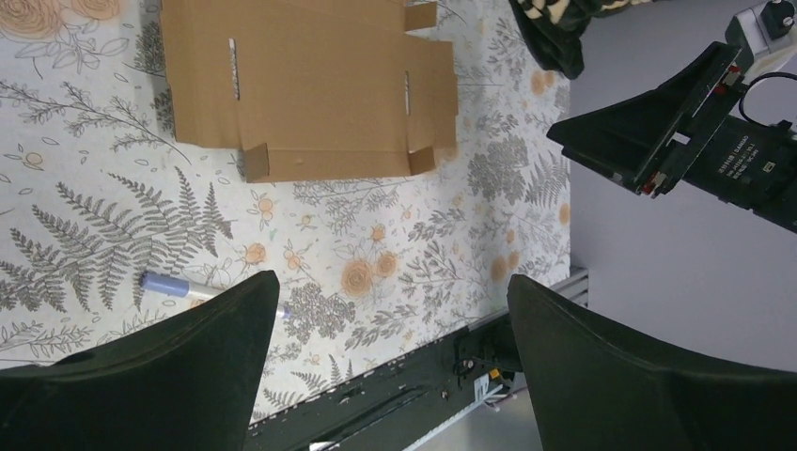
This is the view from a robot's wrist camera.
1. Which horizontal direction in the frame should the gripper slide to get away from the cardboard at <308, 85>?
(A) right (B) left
A
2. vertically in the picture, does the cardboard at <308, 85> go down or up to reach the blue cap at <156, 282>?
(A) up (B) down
B
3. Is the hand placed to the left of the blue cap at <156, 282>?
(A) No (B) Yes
A
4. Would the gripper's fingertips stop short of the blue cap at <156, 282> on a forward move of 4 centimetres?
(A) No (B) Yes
B
